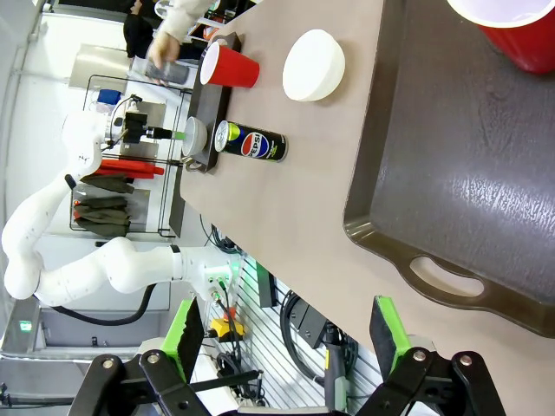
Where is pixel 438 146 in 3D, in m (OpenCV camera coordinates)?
(0.166, -0.070, 0.292)

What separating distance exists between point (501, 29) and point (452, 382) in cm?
21.0

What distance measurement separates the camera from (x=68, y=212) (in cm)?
377.0

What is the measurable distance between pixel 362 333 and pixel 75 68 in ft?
14.952

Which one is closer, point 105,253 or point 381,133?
point 381,133

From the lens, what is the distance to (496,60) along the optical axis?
0.227m

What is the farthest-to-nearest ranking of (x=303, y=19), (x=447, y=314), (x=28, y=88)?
(x=28, y=88)
(x=303, y=19)
(x=447, y=314)

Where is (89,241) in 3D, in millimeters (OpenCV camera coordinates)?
(-2750, 392, 4011)

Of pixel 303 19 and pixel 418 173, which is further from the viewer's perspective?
pixel 303 19

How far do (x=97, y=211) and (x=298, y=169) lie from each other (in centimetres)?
433.6

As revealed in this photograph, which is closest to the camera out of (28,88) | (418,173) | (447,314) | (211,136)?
(447,314)

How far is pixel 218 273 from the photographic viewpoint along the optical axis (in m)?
0.966

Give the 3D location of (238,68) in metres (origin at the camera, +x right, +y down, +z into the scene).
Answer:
(-0.085, -0.308, 0.609)

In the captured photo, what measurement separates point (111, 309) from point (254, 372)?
14.236 feet

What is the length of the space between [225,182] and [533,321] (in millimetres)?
674

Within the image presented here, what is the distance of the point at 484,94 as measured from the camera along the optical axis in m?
0.243

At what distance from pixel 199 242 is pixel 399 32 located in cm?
354.0

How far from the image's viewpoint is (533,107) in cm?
20.1

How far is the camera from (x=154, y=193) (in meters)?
4.394

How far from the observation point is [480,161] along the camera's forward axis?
0.251 m

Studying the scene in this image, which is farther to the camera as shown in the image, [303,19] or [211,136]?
[211,136]

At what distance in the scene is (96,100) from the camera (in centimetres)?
355.3

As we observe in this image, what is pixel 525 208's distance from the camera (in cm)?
21.1
